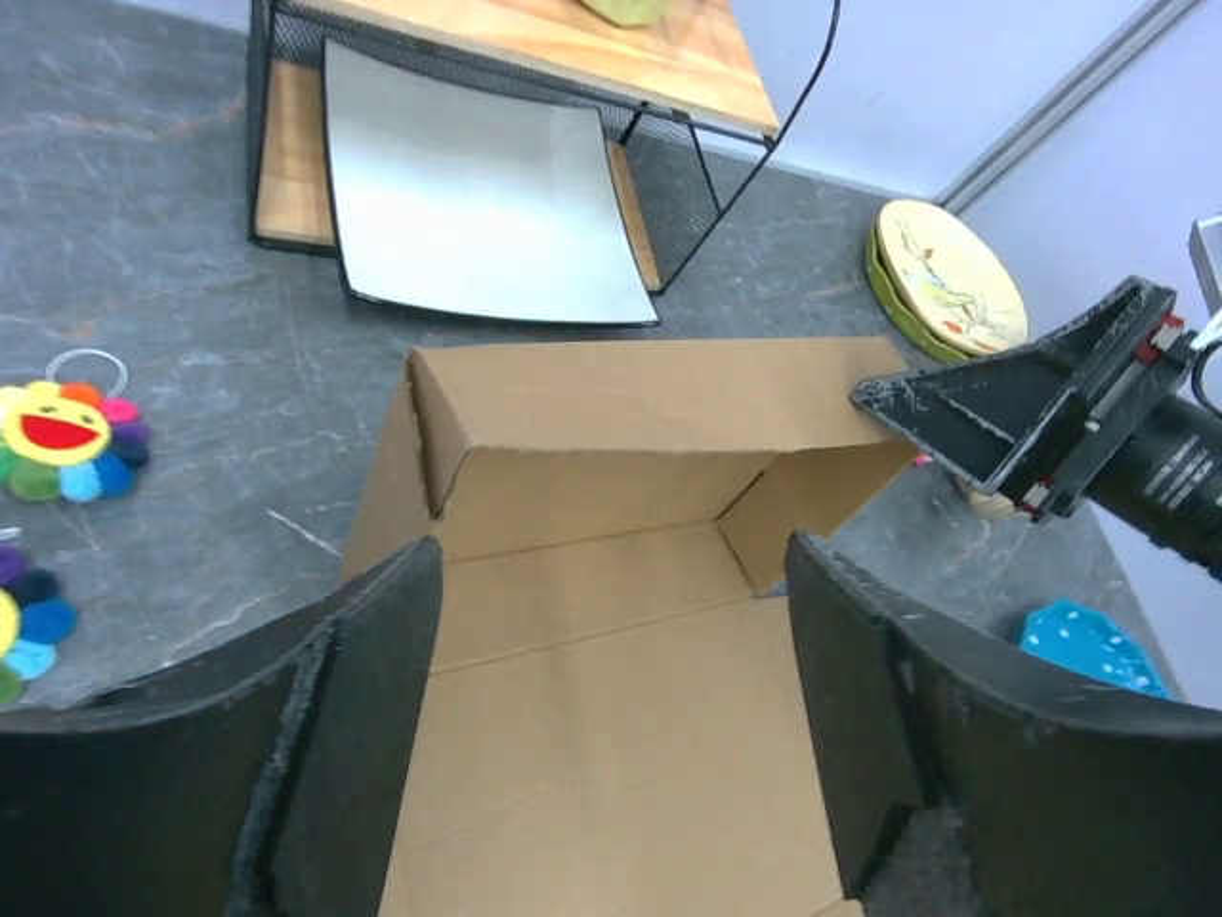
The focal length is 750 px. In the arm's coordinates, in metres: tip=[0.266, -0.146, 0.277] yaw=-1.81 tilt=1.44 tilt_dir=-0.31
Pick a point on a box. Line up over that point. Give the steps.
Box: at (613, 759)
Where the gripper would land: (367, 761)
Gap right in the image ≈ 0.130 m
Gap up in the image ≈ 0.010 m
Image right, in the arm's axes = (cos(yaw), sin(yaw)) = (cos(-1.81), sin(-1.81)) = (-0.237, -0.972)
Image up, in the arm's axes = (-sin(yaw), cos(yaw)) = (0.972, -0.237)
Move = gap right × image right + gap up × image up = 0.130 × (-0.237, -0.972) + 0.010 × (0.972, -0.237) = (-0.021, -0.129) m
Target = tip + move = (0.266, -0.146) + (-0.021, -0.129) = (0.245, -0.275) m
Length of the move = √((-0.021)² + (-0.129)²) = 0.131 m
Lined up already (within 0.02 m)? 0.131 ≥ 0.02, so no
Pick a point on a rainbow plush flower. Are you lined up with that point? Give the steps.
Rainbow plush flower: at (73, 444)
Where the gripper would land: (367, 761)
Gap right in the image ≈ -0.158 m
Gap up in the image ≈ 0.123 m
Image right, in the arm's axes = (cos(yaw), sin(yaw)) = (cos(-1.81), sin(-1.81)) = (-0.237, -0.972)
Image up, in the arm's axes = (-sin(yaw), cos(yaw)) = (0.972, -0.237)
Move = gap right × image right + gap up × image up = -0.158 × (-0.237, -0.972) + 0.123 × (0.972, -0.237) = (0.157, 0.124) m
Target = tip + move = (0.266, -0.146) + (0.157, 0.124) = (0.423, -0.022) m
Length of the move = √(0.157² + 0.124²) = 0.200 m
Lined up (within 0.02 m)? 0.200 ≥ 0.02, so no
